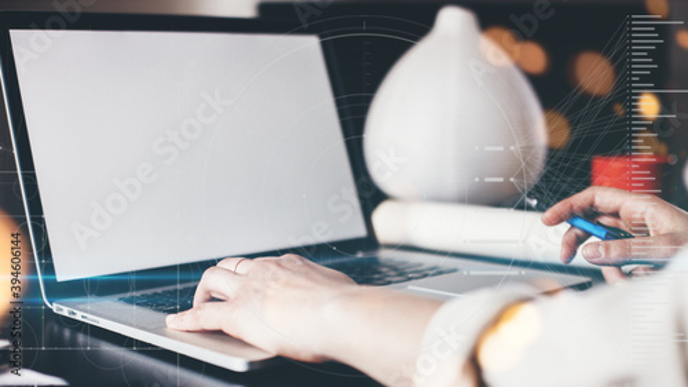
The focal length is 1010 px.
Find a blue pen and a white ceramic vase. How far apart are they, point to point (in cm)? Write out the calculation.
Blue pen: at (589, 225), depth ~ 78.9 cm
White ceramic vase: at (454, 120), depth ~ 91.7 cm
Difference in the image plane ~ 12.9 cm
Depth difference = 91.7 - 78.9 = 12.8 cm
Straight-line distance = sqrt(difference in the image plane**2 + depth difference**2) = sqrt(12.9**2 + 12.8**2) = 18.2 cm
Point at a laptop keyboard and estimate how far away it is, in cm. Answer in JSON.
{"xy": [351, 269], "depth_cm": 86.4}
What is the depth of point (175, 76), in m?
0.84
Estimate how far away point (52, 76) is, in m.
0.79
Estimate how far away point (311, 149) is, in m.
0.90
